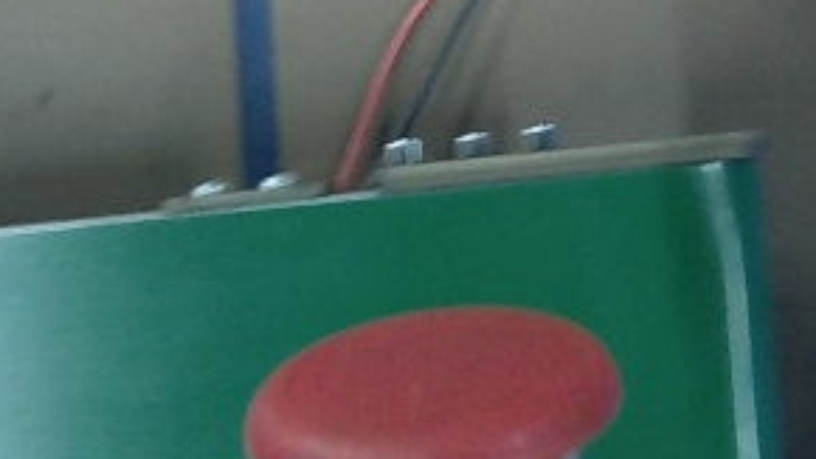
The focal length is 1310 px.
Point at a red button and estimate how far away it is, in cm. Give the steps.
Pixel: (426, 423)
Endpoints: (249, 419), (609, 419)
Size in pixels = 609 - 249 = 360 px
Actual size ≈ 4.0 cm
Depth = focal length * actual size / size in pixels = 1310 * 4.0 / 360 = 14.6 cm
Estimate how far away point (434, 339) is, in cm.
15.7
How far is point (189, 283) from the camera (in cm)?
26.9
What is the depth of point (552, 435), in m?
0.139
